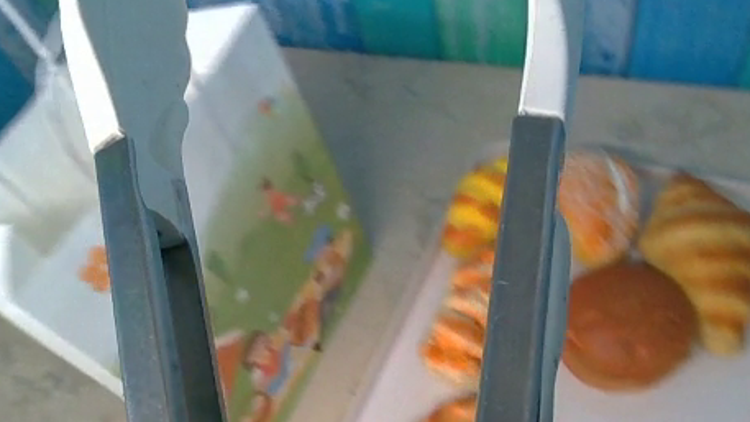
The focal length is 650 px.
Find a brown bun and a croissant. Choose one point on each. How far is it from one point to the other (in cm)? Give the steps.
Brown bun: at (629, 316), depth ≈ 43.6 cm
Croissant: at (703, 242), depth ≈ 45.2 cm
Difference across the image ≈ 7.9 cm
Depth difference = 45.2 − 43.6 = 1.6 cm
Distance = √(difference across the image² + depth difference²) = √(7.9² + 1.6²) = 8.1 cm
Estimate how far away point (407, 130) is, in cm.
64.4
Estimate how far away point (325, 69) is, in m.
0.726
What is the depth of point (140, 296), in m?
0.088
